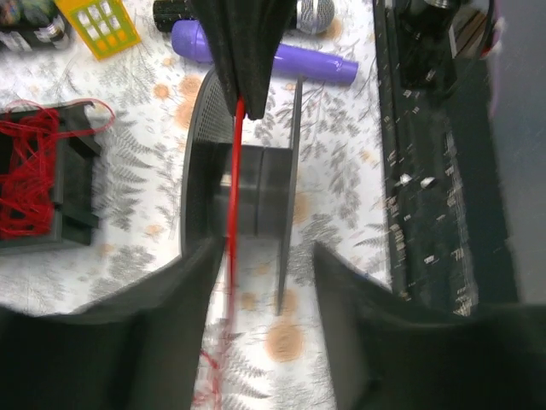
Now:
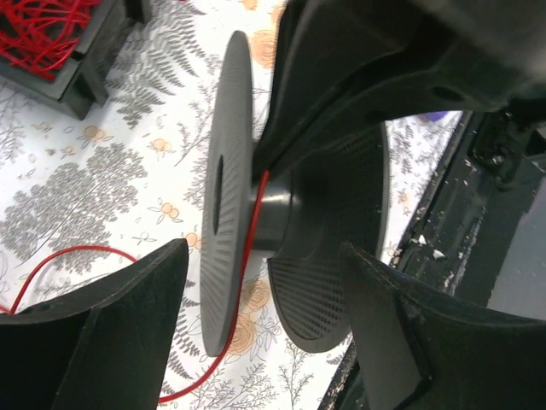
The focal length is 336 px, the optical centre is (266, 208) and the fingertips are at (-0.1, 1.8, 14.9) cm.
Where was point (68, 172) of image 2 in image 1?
[100, 286]
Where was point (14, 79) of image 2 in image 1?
[31, 243]
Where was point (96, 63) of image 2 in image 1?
[80, 201]
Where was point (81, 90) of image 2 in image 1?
[77, 225]
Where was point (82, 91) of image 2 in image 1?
[78, 226]
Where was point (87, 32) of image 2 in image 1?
[57, 187]
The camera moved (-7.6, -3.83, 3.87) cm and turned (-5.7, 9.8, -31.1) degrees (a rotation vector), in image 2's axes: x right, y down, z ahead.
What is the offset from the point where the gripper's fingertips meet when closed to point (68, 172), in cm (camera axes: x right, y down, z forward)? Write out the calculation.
Match in image 1: (100, 286)
Lens distortion: small
Corrected for the turn = (100, 286) rotated by (5.7, -9.8, 31.1) degrees = (15, 137)
Parallax in x = 15 - 68 = -53 px
Pixels from centre = 15 - 266 = -251 px
Depth = (focal length * move right - pixels from centre * move ahead) / parallax = (336 * (-7.6) - (-251) * 3.87) / (-53) = (-2553.6 - (-971.37)) / (-53) = -1582.23 / (-53) = 29.9 cm
Right of the camera: about -17.9 cm
Down from the camera: about -3.2 cm
From the fingertips = (right, down, depth) - fingertips = (-17.9, -3.2, 29.9) - (-0.1, 1.8, 14.9) = (-17.8, -5.0, 15.0) cm
If I closed now, would that point be between the fingertips? no
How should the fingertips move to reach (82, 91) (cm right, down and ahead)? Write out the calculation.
Match in image 1: (78, 226)
Lens distortion: small
Corrected for the turn = (78, 226) rotated by (5.7, -9.8, 31.1) degrees = (23, 64)
Parallax in x = 23 - 82 = -59 px
Pixels from centre = 23 - 266 = -243 px
Depth = (focal length * move right - pixels from centre * move ahead) / parallax = (336 * (-7.6) - (-243) * 3.87) / (-59) = (-2553.6 - (-940.41)) / (-59) = -1613.19 / (-59) = 27.3 cm
Right of the camera: about -15.2 cm
Down from the camera: about -9.6 cm
From the fingertips = (right, down, depth) - fingertips = (-15.2, -9.6, 27.3) - (-0.1, 1.8, 14.9) = (-15.1, -11.4, 12.4) cm
If I closed now, would that point be between the fingertips? no
